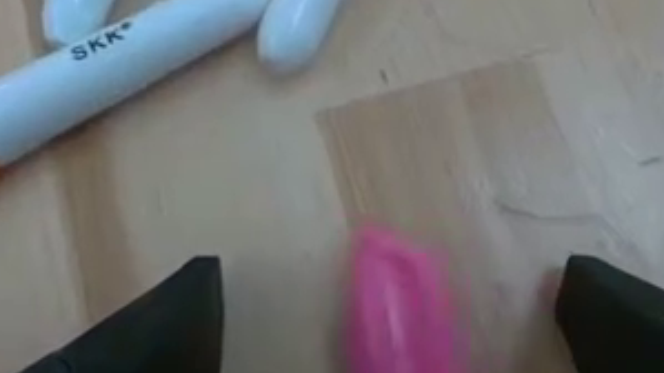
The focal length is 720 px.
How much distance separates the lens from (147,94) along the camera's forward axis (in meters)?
0.12

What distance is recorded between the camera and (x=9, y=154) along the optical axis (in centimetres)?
11.1

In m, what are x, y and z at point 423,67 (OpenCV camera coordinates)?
(0.015, -0.020, 0.119)

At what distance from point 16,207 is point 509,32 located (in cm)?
8.5

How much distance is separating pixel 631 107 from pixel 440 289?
0.04 meters

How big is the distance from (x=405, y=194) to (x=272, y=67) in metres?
0.03

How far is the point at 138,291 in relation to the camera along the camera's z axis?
111 mm

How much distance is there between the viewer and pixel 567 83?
119mm

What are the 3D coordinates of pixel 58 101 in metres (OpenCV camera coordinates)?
(-0.042, -0.013, 0.109)

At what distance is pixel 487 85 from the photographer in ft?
0.39

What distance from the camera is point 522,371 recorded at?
0.11m

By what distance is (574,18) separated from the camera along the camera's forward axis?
12.1cm

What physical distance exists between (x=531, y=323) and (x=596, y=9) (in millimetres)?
54

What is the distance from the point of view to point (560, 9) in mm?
122
